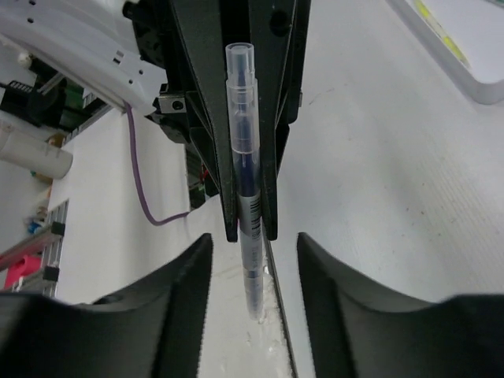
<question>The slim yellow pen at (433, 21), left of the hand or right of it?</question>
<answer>right</answer>
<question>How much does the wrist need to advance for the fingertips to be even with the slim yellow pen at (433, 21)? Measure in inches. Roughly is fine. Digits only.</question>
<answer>14</answer>
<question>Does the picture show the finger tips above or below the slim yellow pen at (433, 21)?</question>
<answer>below</answer>
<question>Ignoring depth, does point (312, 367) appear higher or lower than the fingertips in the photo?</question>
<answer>lower</answer>
